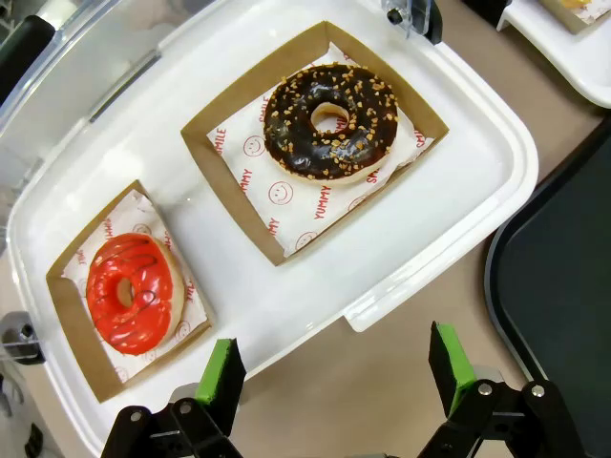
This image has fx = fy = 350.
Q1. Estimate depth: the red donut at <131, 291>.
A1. Maybe 243 millimetres.

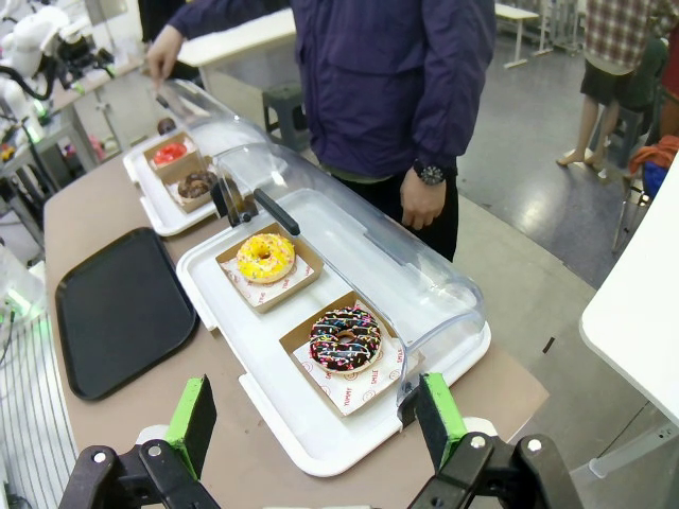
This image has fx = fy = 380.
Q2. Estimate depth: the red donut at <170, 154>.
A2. Maybe 893 millimetres.

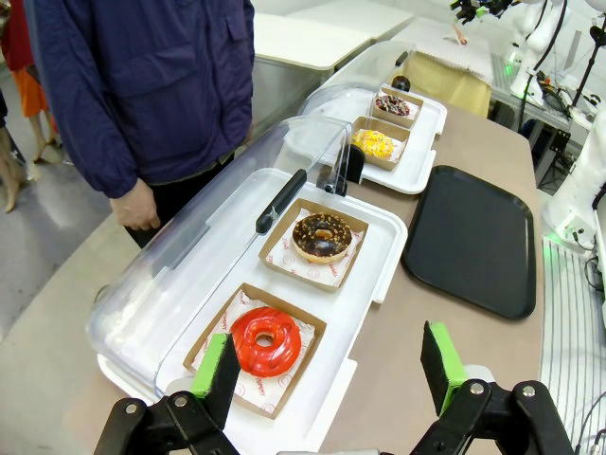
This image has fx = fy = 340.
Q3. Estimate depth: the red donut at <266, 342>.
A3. Maybe 418 millimetres.

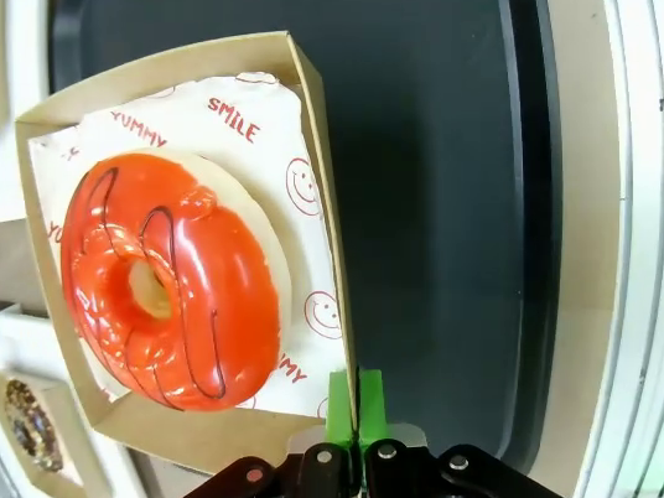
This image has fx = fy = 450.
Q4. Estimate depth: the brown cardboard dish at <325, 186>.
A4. Maybe 114 millimetres.

